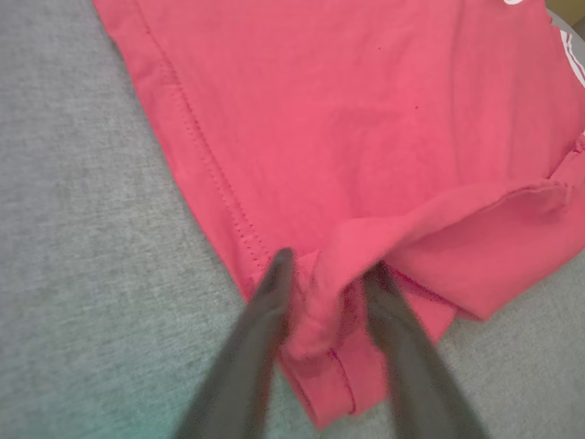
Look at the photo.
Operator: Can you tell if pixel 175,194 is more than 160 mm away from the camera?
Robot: No
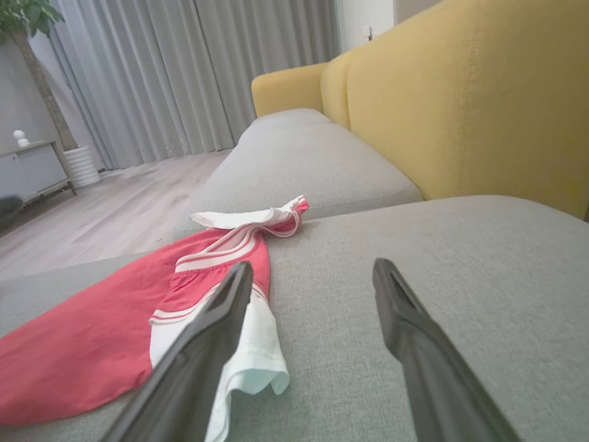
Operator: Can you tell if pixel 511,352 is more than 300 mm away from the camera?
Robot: No
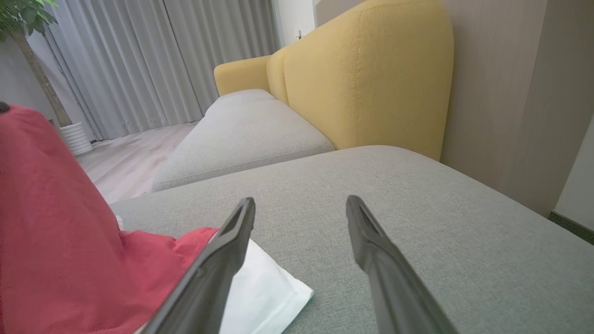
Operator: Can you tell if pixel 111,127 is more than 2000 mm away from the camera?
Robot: Yes
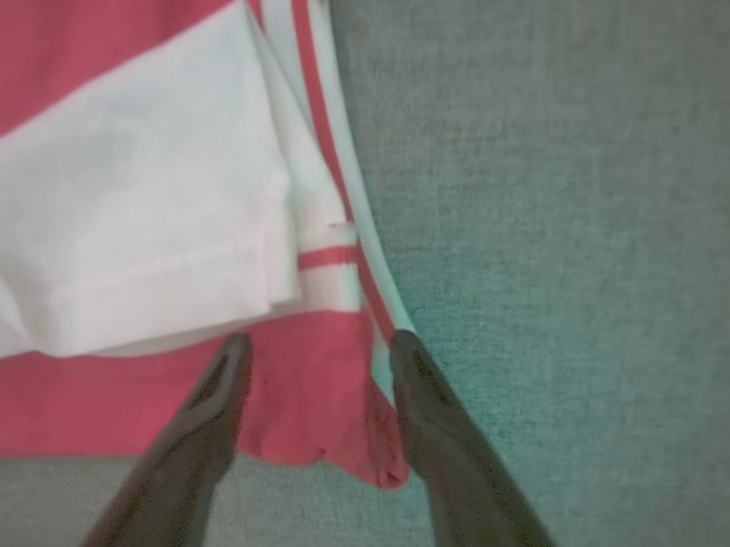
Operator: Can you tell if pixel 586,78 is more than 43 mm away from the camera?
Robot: Yes
